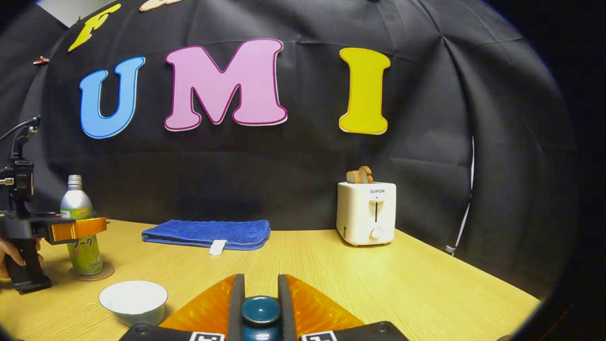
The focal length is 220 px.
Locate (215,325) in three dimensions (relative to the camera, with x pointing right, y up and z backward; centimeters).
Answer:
(-3.4, -7.8, -6.5)

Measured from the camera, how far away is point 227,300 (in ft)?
0.30

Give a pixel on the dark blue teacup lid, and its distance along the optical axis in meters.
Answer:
[260, 317], 0.081 meters

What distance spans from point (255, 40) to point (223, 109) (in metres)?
0.27

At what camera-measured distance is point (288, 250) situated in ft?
1.57

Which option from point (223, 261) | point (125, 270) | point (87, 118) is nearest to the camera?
point (125, 270)

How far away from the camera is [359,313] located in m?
0.21

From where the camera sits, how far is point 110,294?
12.2 cm

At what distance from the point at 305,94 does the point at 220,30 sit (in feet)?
1.23

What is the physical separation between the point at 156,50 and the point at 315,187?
75.2cm

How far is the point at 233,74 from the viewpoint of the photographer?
1.810 ft

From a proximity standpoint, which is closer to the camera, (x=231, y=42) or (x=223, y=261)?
(x=223, y=261)

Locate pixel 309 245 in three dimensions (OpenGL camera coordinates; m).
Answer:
(0.023, -0.216, -0.525)

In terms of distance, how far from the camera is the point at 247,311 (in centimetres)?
8.4

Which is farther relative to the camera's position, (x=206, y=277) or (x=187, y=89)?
(x=187, y=89)

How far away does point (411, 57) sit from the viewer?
1.910ft

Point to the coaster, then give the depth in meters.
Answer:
[105, 272], 0.218 meters

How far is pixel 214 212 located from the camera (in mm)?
628

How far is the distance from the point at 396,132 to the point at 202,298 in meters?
0.68
